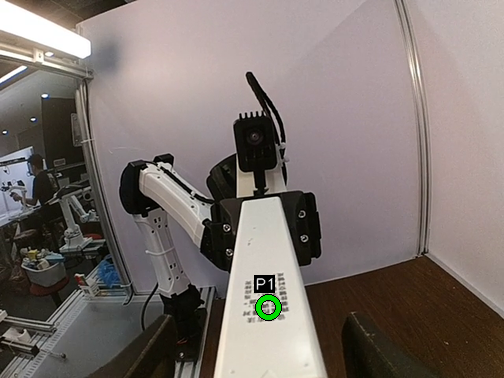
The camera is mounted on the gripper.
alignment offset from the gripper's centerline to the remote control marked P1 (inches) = 0.1 right, 0.8 up
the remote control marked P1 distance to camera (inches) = 3.2
